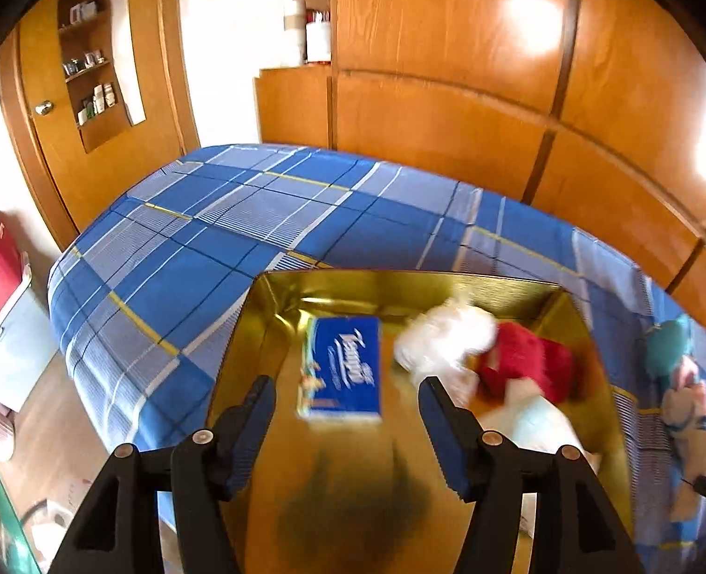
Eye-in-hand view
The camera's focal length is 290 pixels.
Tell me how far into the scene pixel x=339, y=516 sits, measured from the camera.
approximately 0.138m
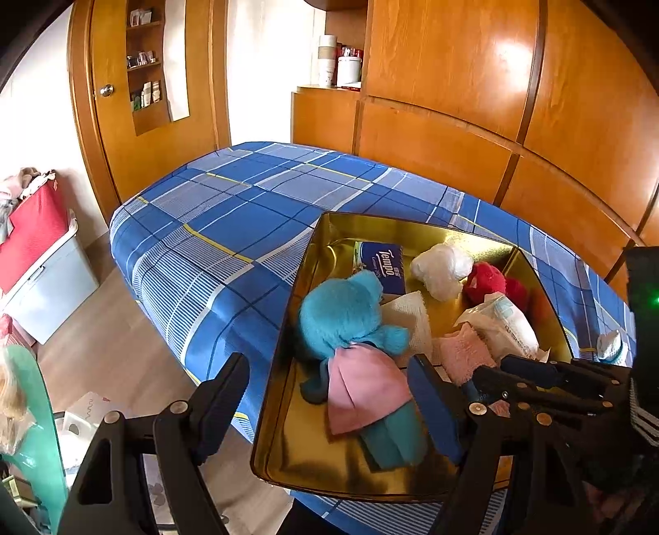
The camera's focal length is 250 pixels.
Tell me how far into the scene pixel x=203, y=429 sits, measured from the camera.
approximately 0.063m
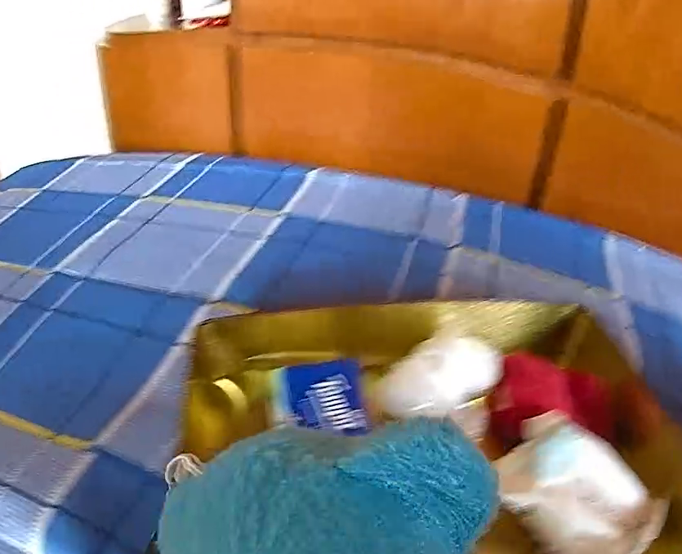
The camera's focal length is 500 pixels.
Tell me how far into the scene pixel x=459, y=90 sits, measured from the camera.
approximately 0.536m
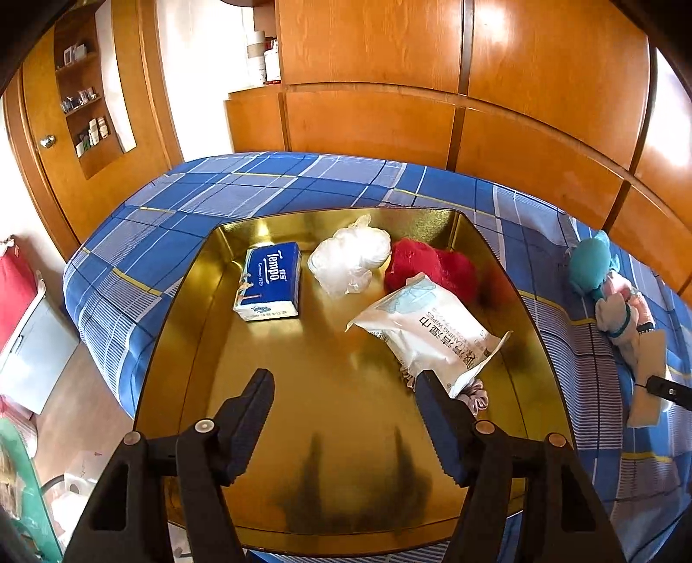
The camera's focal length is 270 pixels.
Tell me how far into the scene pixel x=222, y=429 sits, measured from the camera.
approximately 0.071m
